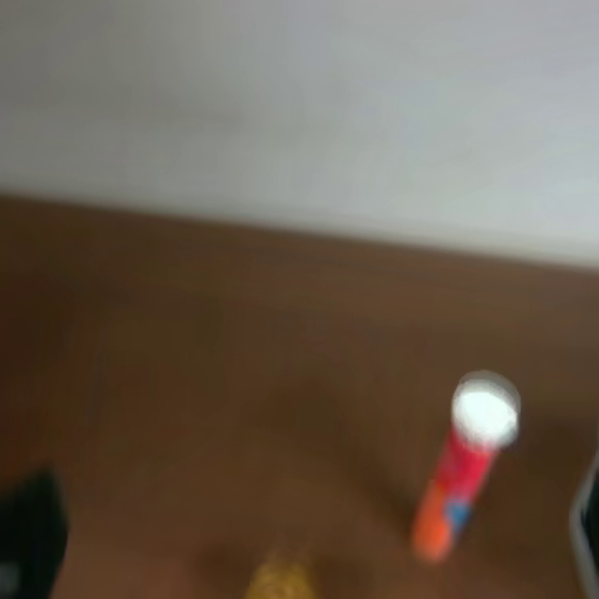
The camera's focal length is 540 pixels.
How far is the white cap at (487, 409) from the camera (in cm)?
28.2
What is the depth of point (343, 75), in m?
0.559
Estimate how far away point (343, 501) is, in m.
0.383
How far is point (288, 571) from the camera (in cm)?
34.0
